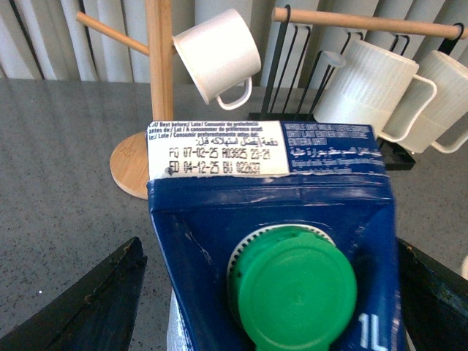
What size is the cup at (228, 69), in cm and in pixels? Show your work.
Actual size ≈ 9.1 cm
Edges: (204, 23), (245, 102)
Apparent size = sqrt((245 - 204)^2 + (102 - 23)^2) = 89 px
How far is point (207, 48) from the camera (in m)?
0.257
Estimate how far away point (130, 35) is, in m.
0.457
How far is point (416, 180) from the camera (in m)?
0.409
